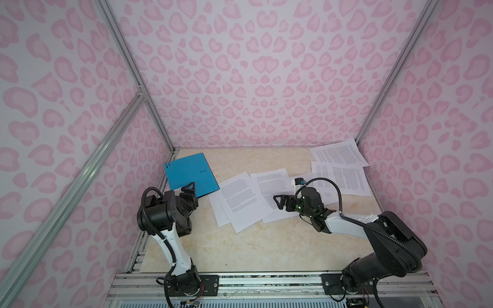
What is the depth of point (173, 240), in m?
0.583
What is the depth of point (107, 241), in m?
0.743
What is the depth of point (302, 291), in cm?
73.6
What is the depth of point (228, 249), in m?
0.843
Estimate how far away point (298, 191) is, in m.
0.789
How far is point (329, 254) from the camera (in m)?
0.832
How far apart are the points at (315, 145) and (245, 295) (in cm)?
92.0
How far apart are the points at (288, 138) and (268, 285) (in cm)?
80.6
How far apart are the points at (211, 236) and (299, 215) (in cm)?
40.6
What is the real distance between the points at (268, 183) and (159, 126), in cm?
69.9
